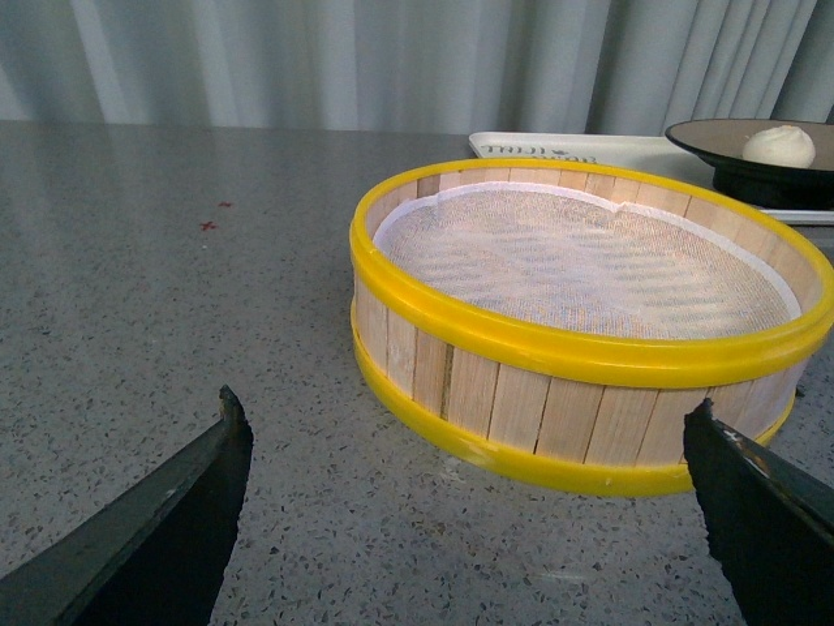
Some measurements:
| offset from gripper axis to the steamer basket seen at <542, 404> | right 0.035 metres; down 0.046 metres |
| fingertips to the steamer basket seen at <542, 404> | 0.086 metres |
